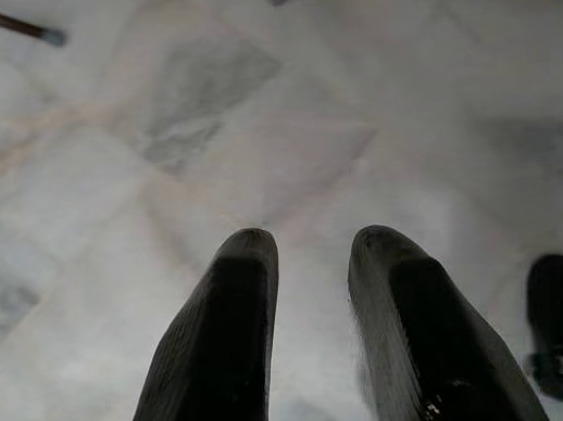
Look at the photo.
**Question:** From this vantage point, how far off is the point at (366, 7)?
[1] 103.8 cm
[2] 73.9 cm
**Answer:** [2] 73.9 cm

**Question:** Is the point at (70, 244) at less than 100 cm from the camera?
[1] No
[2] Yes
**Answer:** [2] Yes

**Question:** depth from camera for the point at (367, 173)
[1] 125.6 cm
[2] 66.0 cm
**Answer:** [2] 66.0 cm

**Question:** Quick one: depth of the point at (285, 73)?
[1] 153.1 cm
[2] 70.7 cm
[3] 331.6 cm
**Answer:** [2] 70.7 cm

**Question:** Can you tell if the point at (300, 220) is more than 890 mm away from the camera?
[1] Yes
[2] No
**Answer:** [2] No

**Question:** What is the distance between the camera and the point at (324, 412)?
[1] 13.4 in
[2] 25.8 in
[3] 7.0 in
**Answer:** [2] 25.8 in

